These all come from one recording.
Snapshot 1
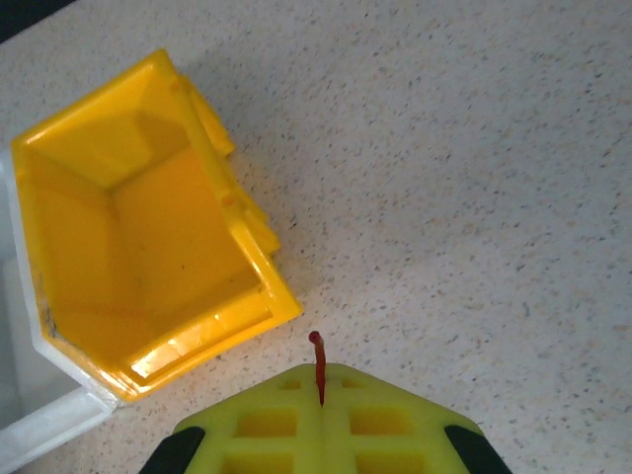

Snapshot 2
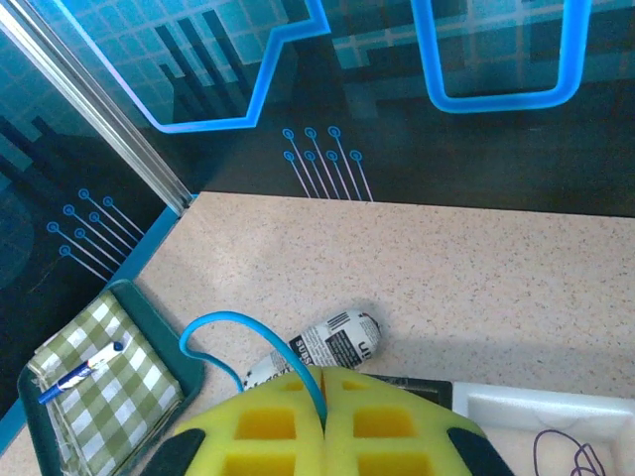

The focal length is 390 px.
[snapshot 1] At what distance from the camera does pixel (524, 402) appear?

20.3 cm

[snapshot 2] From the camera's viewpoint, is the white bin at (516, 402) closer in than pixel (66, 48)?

yes

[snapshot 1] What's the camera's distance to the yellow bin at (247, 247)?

19.1 cm

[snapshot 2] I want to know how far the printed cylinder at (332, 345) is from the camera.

40.3 cm

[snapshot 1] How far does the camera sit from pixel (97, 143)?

26.4 cm

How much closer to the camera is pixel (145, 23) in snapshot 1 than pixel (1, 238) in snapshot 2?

19.0 cm

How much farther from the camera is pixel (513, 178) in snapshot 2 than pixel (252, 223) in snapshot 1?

23.2 cm

